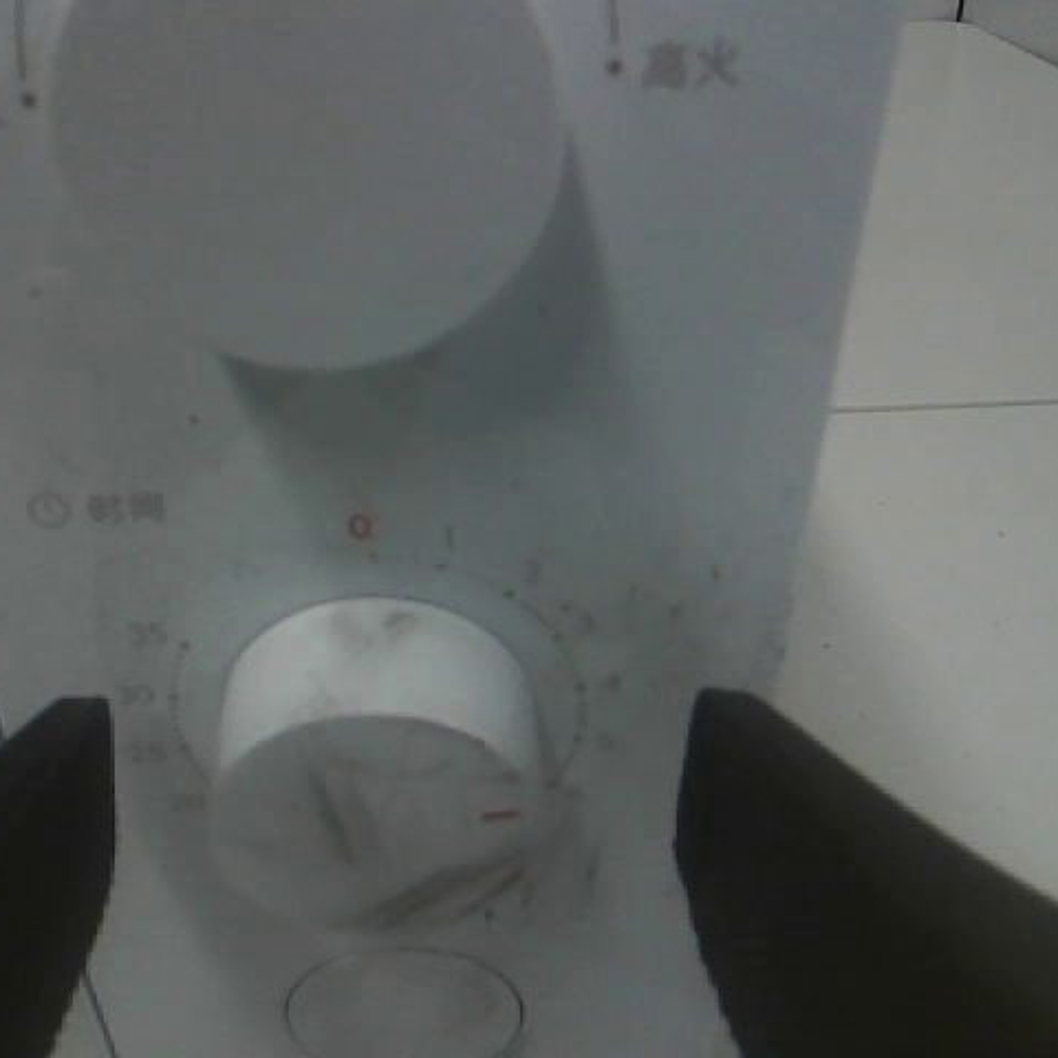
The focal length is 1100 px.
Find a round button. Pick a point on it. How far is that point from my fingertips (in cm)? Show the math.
Where the fingertips would meet: pixel (397, 772), depth ≈ 12.0 cm
Round button: pixel (320, 177), depth ≈ 7.9 cm
Ahead = object depth − fingertip depth = 7.9 − 12.0 = -4.1 cm
Right of the fingertips ≈ -0.6 cm
Down from the fingertips ≈ -5.3 cm
Distance = √(ahead² + right² + down²) = √((-4.1)² + (-0.6)² + (-5.3)²) = 6.7 cm
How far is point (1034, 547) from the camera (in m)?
0.328
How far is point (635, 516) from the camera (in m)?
0.115
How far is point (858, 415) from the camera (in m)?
0.397
